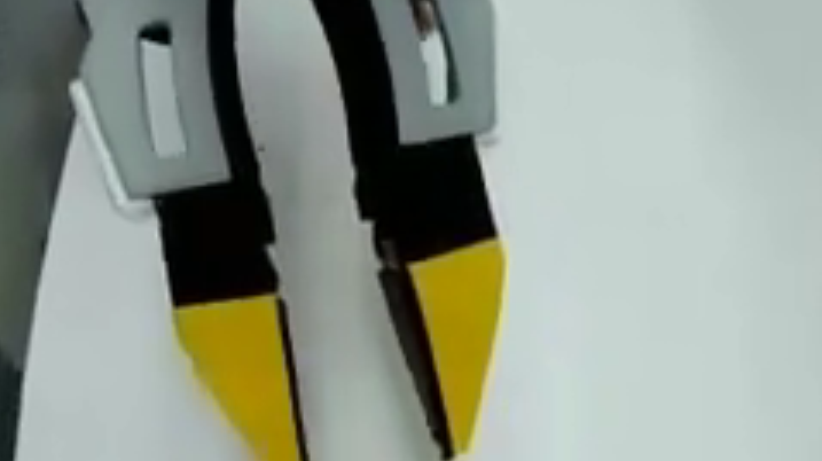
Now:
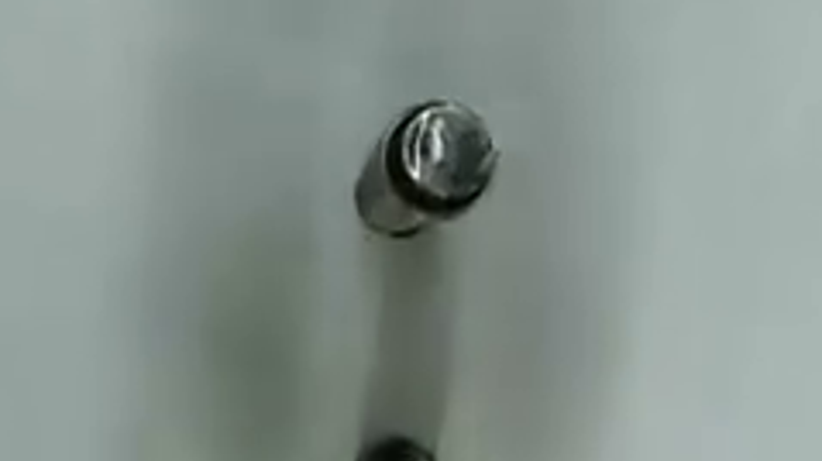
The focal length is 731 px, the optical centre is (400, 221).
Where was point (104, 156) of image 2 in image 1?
[715, 330]
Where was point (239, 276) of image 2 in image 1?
[800, 384]
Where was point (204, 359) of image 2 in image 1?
[792, 433]
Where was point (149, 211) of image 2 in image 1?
[748, 356]
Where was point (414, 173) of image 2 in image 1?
out of view
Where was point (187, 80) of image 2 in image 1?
[747, 282]
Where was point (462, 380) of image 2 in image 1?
out of view
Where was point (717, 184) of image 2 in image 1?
out of view
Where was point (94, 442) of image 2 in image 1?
out of view
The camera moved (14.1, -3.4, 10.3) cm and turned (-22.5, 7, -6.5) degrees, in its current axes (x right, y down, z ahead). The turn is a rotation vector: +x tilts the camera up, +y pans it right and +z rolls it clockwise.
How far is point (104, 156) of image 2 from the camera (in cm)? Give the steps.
In image 1: (715, 330)
Lens distortion: too large to triangulate
Depth ≈ 14.2 cm
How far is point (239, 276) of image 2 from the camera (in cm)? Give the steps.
In image 1: (800, 384)
Lens distortion: too large to triangulate
Depth ≈ 14.4 cm
